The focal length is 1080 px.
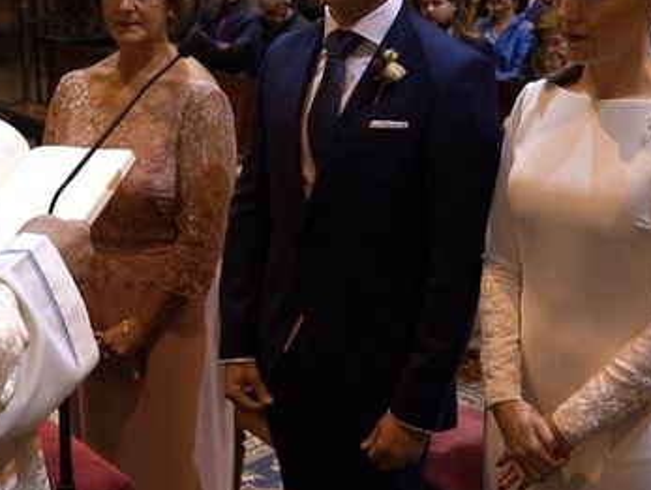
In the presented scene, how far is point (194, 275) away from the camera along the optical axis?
2.58m

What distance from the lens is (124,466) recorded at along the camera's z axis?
2848 mm

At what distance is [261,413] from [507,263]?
2.03 ft

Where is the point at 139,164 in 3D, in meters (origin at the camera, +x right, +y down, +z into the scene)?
(-0.44, -0.19, 2.55)

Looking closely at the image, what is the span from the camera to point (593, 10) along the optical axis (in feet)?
6.11

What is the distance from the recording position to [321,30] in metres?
2.18

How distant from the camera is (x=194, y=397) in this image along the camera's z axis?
2.74 m

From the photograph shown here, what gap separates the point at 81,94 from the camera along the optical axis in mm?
2699

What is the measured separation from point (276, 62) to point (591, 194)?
0.72 m

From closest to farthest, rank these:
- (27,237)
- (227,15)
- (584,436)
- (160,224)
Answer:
1. (27,237)
2. (584,436)
3. (160,224)
4. (227,15)

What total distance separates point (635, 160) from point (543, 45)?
351cm

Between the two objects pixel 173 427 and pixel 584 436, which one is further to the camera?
pixel 173 427

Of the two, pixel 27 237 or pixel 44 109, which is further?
pixel 44 109

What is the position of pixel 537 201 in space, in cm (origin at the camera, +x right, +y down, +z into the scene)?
(39, -8, 196)

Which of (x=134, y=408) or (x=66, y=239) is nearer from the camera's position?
(x=66, y=239)

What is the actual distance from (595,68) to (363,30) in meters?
0.45

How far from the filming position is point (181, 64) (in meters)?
2.62

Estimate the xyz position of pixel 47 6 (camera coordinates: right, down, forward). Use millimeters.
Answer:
(-2165, -1858, 8382)

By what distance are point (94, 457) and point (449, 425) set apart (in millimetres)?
867

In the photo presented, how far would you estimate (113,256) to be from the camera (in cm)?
264

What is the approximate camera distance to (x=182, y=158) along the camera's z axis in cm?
254

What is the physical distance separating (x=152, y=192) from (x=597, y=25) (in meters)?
1.14

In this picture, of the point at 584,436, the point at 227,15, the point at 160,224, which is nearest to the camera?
the point at 584,436
